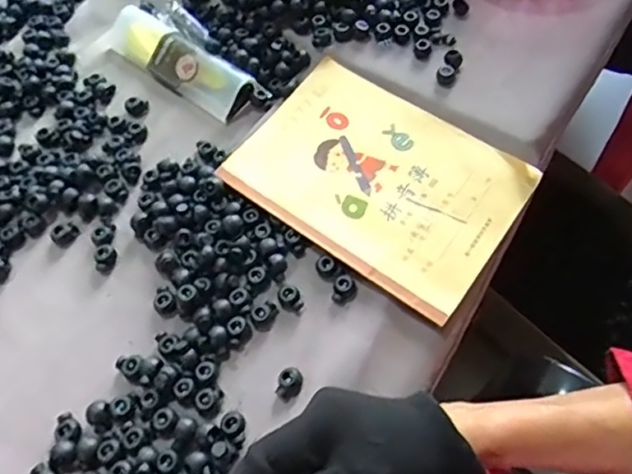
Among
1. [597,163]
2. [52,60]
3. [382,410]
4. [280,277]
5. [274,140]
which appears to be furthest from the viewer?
[597,163]

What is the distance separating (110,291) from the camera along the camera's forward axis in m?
0.450

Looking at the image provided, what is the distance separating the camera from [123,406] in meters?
0.400

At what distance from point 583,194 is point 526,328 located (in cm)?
24.0

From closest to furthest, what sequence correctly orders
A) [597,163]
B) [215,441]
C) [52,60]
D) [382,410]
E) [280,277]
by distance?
[382,410] < [215,441] < [280,277] < [52,60] < [597,163]

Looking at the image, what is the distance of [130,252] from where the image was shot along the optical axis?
46.3 cm

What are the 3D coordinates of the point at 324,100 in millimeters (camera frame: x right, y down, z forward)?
(7, -116, 493)

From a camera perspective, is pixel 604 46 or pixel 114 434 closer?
pixel 114 434

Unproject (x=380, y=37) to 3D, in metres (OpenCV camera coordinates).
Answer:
(0.058, -0.177, 0.508)

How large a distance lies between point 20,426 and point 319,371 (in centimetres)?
19.6

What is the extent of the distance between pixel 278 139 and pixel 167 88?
128 mm

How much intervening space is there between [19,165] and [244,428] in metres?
0.291

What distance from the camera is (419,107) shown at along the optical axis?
0.478m

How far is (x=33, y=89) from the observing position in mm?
528

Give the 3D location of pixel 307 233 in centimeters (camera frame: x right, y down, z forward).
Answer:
(-0.5, -0.3, 43.9)

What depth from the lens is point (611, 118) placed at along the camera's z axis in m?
0.763

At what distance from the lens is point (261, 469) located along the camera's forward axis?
1.055 feet

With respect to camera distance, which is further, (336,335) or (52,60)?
(52,60)

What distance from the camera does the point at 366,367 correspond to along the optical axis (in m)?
0.400

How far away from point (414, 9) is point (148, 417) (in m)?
0.391

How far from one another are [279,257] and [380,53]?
20.5 centimetres

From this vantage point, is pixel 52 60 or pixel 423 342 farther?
pixel 52 60

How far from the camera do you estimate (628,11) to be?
542 mm
